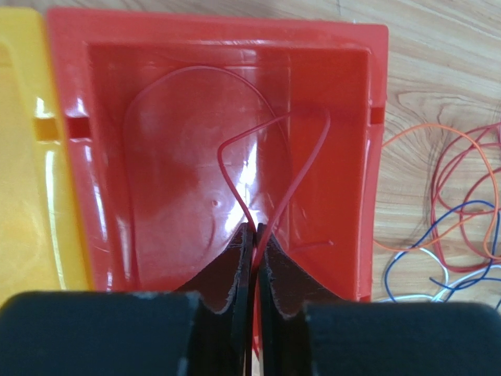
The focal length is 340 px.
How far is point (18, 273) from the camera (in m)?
0.185
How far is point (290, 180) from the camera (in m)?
0.216
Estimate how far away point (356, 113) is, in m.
0.143
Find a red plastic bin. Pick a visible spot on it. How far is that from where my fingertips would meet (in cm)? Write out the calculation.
Where the fingertips would meet: at (254, 234), depth: about 14.9 cm
Red plastic bin: at (148, 129), depth: about 18.6 cm
Forward = object depth - fingertip depth = 18.6 - 14.9 = 3.7 cm
Right of the fingertips: about -5.8 cm
Down from the fingertips: about -5.3 cm
Total distance = sqrt(forward^2 + right^2 + down^2) = sqrt(3.7^2 + (-5.8)^2 + (-5.3)^2) = 8.7 cm
